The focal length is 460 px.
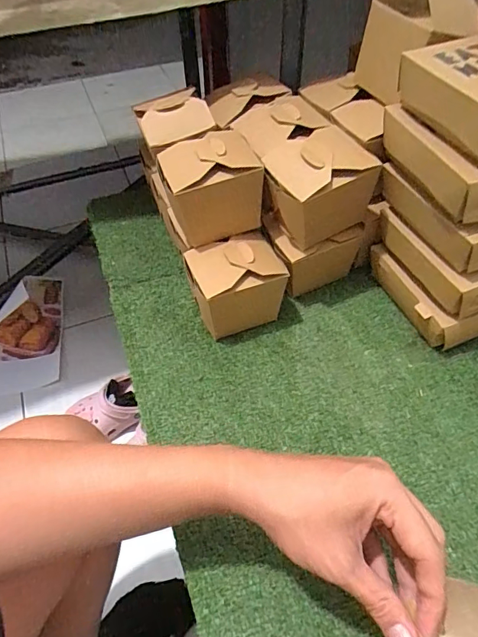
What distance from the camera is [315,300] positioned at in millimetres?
597

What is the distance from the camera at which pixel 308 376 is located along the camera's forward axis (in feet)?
1.73

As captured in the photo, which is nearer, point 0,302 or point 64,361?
point 0,302

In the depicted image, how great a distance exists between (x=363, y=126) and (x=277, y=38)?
0.940ft

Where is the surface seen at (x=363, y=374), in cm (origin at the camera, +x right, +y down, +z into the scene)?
(14.1, 6.4, 52.5)

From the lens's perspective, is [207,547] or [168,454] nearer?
[168,454]

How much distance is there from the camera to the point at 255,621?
0.37 meters

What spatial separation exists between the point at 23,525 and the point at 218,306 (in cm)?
28.1

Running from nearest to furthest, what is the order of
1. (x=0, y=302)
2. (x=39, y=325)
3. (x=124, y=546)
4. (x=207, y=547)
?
1. (x=207, y=547)
2. (x=124, y=546)
3. (x=0, y=302)
4. (x=39, y=325)

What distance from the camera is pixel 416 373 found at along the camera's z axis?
1.712 ft

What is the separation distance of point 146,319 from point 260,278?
0.17 meters

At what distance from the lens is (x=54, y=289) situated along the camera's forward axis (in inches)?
44.18

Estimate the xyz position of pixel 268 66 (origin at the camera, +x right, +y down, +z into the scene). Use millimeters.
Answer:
(47, -402, 757)

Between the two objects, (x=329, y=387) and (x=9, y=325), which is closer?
(x=329, y=387)

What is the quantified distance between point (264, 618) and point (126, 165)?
1.49 meters

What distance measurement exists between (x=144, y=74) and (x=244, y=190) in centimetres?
219.1

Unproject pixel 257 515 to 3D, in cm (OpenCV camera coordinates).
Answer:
(1.2, 13.2, 30.6)

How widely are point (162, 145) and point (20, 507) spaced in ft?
1.33

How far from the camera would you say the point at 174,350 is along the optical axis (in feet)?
1.80

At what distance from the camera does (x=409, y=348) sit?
21.46 inches

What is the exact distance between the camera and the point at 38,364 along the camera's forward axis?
1.10 metres

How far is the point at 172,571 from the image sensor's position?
0.77m

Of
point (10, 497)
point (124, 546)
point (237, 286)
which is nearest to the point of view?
point (10, 497)
